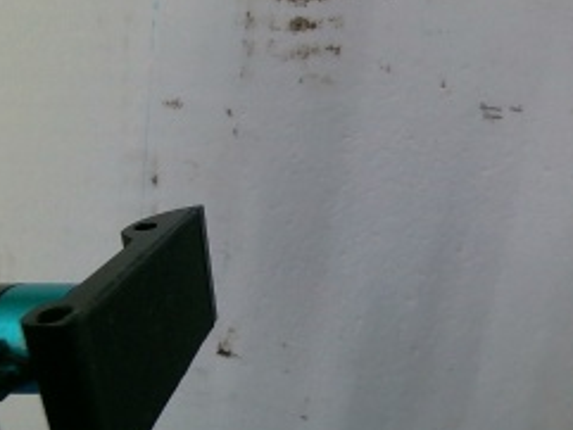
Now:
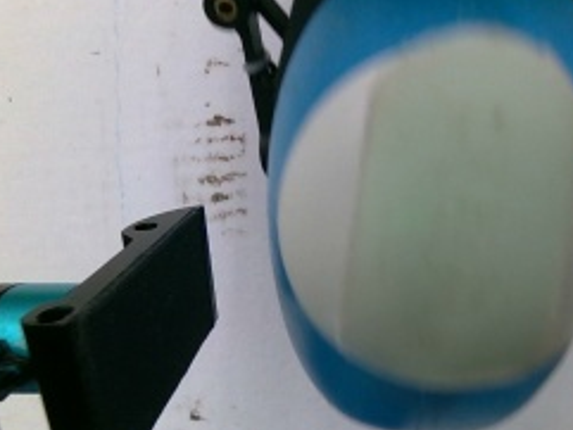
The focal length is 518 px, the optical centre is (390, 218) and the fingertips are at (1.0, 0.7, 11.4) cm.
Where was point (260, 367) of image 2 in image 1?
[329, 289]
